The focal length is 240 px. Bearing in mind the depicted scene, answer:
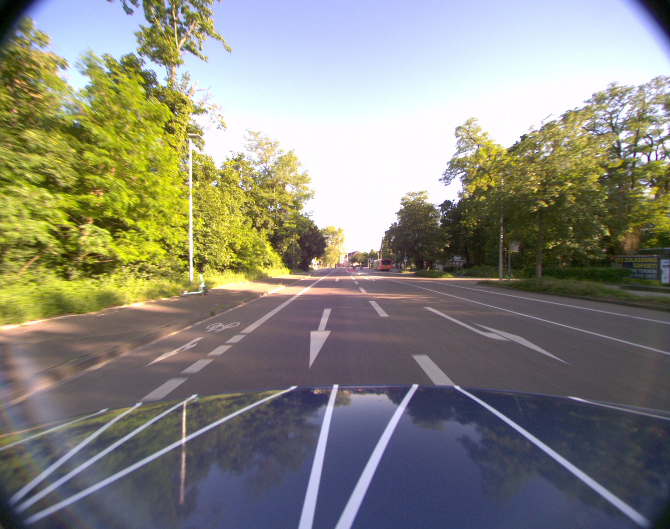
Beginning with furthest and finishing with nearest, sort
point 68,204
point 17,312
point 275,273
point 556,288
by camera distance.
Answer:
point 275,273
point 556,288
point 68,204
point 17,312

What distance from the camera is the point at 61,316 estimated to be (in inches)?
258

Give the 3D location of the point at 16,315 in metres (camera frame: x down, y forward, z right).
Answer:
(1.15, 5.64, -7.67)

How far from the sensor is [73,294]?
7.95 meters

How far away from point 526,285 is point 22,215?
22368mm

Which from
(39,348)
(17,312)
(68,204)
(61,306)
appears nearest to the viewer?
(39,348)

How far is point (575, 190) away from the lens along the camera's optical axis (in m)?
12.5

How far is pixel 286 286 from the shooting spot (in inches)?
705

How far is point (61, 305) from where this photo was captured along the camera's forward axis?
22.2 ft

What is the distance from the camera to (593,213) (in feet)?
42.2

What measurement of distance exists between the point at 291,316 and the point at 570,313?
9.59 metres

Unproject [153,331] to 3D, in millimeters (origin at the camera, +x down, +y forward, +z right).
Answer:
(1640, 6049, -4706)

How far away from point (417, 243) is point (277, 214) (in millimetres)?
22234

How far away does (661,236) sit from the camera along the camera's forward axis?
26.5 metres

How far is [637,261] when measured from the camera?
2243cm

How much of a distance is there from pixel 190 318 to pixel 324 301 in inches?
208

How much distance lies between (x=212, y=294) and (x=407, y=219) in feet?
91.7

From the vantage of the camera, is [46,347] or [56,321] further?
[56,321]

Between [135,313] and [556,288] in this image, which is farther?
[556,288]

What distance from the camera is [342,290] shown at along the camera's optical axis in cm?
1515

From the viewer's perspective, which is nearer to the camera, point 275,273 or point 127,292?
point 127,292

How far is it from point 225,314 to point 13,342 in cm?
453

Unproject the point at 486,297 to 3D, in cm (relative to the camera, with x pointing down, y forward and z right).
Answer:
(154, 1201, 767)
